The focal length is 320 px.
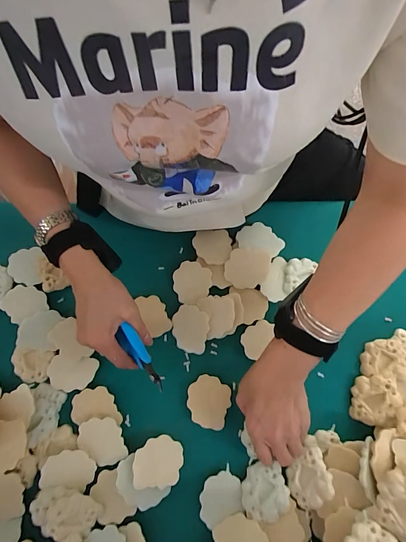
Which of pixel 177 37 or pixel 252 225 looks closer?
pixel 177 37

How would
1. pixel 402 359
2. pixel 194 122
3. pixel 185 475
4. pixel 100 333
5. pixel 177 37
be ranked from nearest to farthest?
1. pixel 177 37
2. pixel 194 122
3. pixel 100 333
4. pixel 185 475
5. pixel 402 359

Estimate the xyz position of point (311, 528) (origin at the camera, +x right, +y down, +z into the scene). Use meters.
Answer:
(0.128, 0.307, 0.373)

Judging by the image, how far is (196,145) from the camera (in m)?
0.21

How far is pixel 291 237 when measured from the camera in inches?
19.22

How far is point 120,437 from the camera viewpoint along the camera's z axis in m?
0.40

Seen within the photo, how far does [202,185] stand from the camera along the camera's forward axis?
0.964 feet

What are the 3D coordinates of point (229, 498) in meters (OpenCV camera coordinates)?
(0.033, 0.281, 0.384)

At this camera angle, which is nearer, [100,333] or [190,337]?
[100,333]

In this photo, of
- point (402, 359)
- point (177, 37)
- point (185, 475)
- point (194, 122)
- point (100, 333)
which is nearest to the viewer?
point (177, 37)

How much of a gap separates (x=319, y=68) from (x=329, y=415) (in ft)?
1.33

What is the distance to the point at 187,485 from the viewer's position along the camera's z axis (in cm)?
38.8

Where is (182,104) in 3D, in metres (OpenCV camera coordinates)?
(-0.012, -0.099, 0.191)

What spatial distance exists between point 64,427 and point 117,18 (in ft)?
1.43

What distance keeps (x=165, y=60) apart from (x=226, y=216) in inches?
10.09

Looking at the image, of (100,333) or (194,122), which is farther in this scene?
(100,333)

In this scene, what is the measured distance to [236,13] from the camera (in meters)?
0.15

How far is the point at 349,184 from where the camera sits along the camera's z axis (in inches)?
20.39

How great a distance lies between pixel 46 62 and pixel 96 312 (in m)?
0.23

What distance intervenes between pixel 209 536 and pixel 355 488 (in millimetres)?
183

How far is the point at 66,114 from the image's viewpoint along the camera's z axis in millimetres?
197

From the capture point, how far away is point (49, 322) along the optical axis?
1.430 ft

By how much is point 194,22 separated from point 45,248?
270 mm
